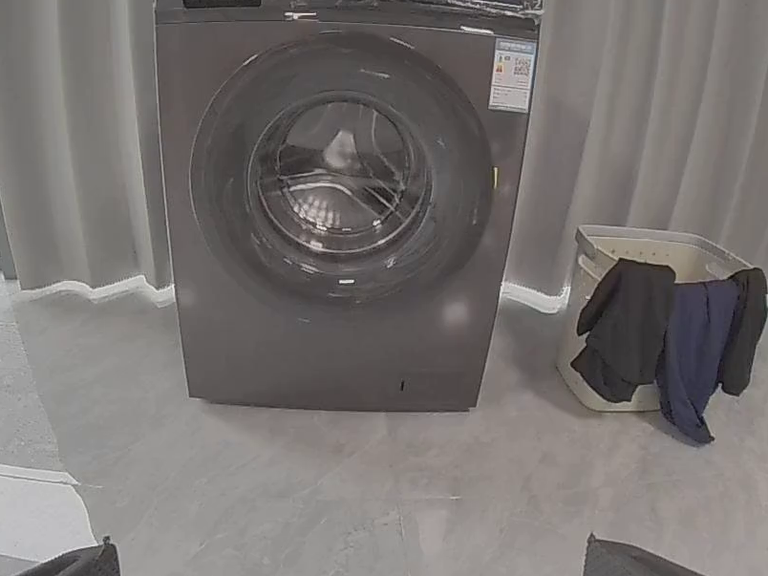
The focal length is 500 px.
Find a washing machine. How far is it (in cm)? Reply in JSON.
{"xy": [345, 90], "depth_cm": 72.6}
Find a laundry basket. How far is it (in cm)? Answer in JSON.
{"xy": [695, 258], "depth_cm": 106.8}
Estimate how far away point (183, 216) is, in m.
0.82
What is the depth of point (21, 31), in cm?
109.6
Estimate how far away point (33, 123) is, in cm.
122.3
